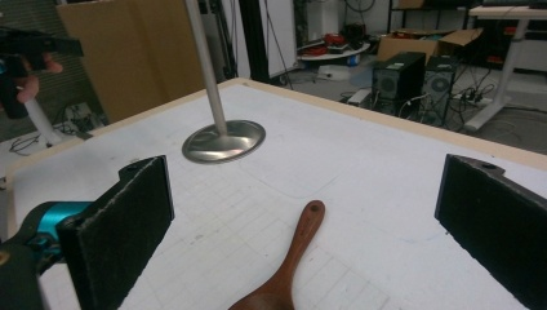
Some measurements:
Operator: Could you tell me how far apart the spot at pixel <314, 88> and the spot at pixel <404, 292> really are in cm? Just the number.
Robot: 241
Operator: I'm wondering how far the spot at pixel <530, 63> is from the spot at pixel <65, 49>. Give it in cm. Just the number.
Robot: 207
Operator: 110 cm: is the spot at pixel <222, 47> farther than that from the camera? Yes or no?
Robot: yes
Operator: I'm trying to tell which is farther from the camera, the spot at pixel <59, 91> or the spot at pixel <65, 49>.
Robot: spot at pixel <59, 91>
Operator: From the spot at pixel <59, 91>, how far is the spot at pixel <222, 47> in cm? Just the number.
Robot: 130
Operator: what is distance of the spot at pixel <404, 292> to the camera
Give it in cm. Just the number.
Robot: 23
Operator: Say the depth of the spot at pixel <314, 88>. Give it in cm. Just the number.
Robot: 252
Operator: Please tell me whether the spot at pixel <530, 78> or the spot at pixel <530, 63> is farther from the camera.
Robot: spot at pixel <530, 78>
